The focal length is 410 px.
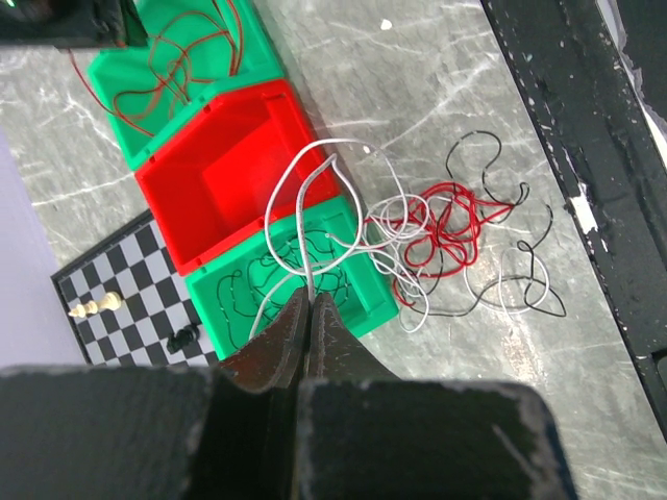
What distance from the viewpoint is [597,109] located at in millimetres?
293

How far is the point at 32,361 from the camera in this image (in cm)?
59.5

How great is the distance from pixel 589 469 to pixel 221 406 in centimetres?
41.9

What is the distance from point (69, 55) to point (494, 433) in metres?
0.70

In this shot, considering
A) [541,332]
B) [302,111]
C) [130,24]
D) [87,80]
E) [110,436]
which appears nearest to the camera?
[110,436]

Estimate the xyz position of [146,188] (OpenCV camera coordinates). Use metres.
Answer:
(-0.190, -0.066, 0.416)

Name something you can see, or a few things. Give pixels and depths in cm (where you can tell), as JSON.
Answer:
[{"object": "white cable", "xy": [300, 177]}, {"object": "red bin", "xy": [224, 172], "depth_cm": 46.1}, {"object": "black rail", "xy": [584, 156], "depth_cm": 30.3}]

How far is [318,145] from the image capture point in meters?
0.38

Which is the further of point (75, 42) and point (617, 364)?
point (617, 364)

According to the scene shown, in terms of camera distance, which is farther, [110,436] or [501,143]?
[501,143]

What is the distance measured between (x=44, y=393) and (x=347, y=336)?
73 mm

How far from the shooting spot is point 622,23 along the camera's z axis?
274 millimetres

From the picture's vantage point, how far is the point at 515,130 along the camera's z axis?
0.32 metres

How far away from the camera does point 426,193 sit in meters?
0.36

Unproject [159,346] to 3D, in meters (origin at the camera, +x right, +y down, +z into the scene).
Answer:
(-0.232, 0.126, 0.547)

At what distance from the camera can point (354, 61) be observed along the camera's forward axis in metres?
0.37

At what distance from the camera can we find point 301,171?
36.5 centimetres

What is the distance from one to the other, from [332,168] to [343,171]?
0.01 m
